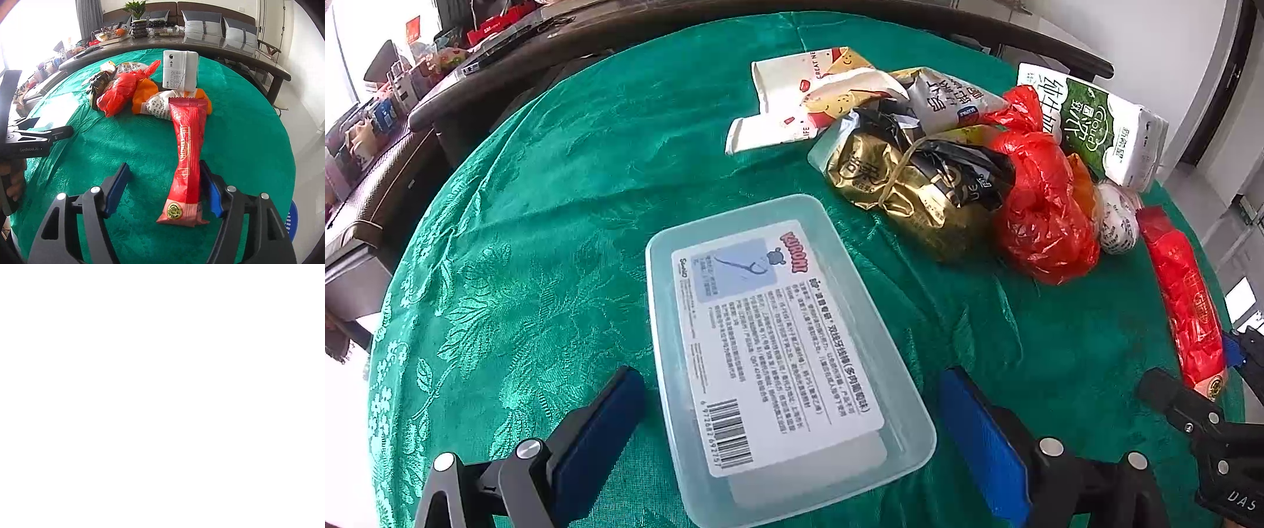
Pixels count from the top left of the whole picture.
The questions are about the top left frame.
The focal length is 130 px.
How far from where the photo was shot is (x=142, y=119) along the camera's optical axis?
165mm

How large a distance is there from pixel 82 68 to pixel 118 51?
0.819 feet

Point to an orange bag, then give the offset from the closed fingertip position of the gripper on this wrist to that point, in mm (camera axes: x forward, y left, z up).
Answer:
(145,94), offset (28, 23, 89)

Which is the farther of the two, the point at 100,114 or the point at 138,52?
the point at 138,52

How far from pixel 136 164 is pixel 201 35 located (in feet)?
5.673

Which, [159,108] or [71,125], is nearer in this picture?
[159,108]

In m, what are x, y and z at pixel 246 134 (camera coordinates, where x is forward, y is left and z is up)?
(0.143, -0.115, 0.001)

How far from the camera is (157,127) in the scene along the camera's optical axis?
156 millimetres

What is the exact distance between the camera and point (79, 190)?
10.3 centimetres

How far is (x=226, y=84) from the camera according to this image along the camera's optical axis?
8.95 inches

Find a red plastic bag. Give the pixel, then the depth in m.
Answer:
(120, 91), 0.150 m

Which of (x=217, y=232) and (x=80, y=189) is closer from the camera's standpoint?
(x=217, y=232)

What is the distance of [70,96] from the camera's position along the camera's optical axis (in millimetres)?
233

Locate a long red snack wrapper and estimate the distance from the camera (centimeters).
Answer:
[188, 160], 8.9 centimeters

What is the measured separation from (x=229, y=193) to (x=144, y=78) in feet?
0.535

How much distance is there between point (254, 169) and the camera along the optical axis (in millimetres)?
111

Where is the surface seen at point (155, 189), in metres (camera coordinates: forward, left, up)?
(0.108, 0.006, -0.050)

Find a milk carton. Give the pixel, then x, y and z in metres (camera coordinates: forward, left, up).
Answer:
(180, 70), at (0.123, -0.021, 0.071)

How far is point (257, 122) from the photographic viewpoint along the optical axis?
0.156 metres

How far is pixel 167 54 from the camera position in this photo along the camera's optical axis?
0.118 m

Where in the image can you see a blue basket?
(291, 221)

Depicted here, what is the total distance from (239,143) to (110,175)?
153 mm
